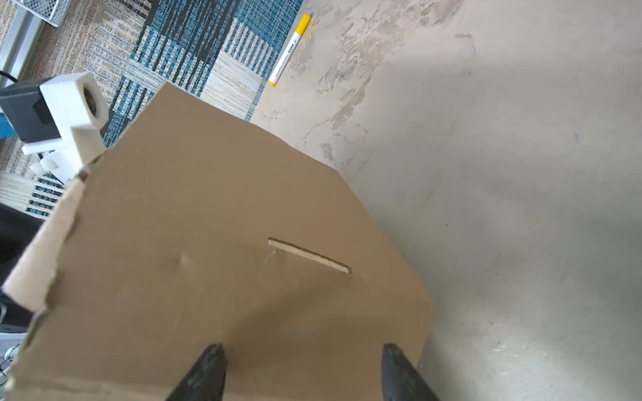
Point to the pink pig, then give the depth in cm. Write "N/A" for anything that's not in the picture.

N/A

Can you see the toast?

no

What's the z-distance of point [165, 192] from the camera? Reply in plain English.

9.6 cm or so.

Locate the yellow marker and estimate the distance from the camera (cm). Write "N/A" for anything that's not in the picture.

[290, 50], 55.8 cm

